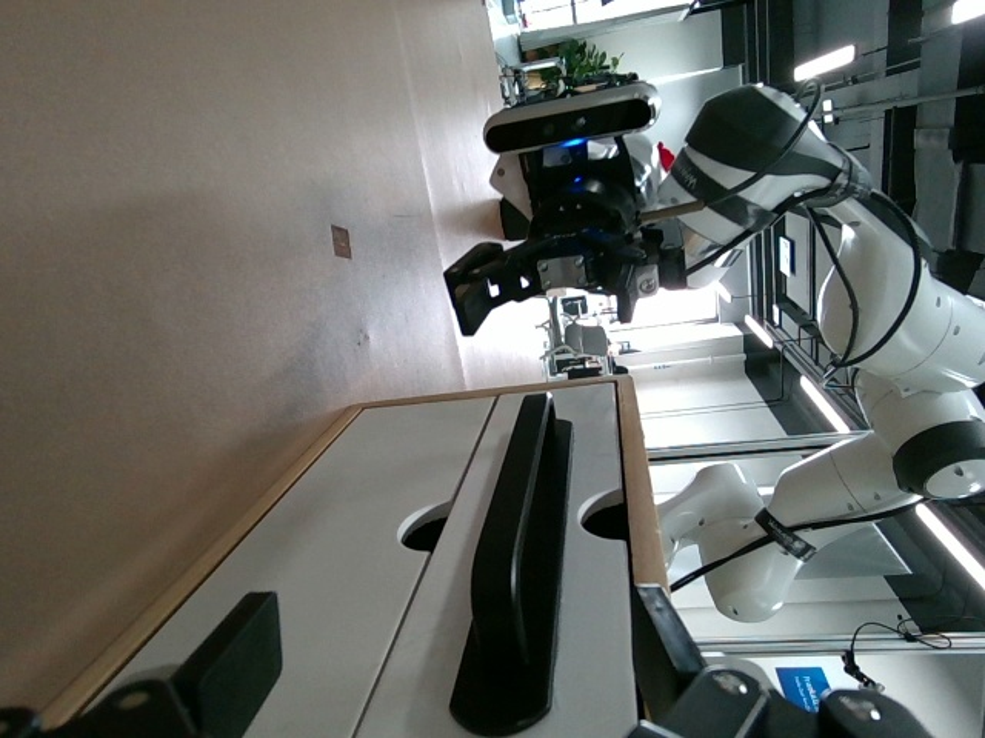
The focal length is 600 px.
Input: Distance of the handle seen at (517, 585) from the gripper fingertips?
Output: 2 centimeters
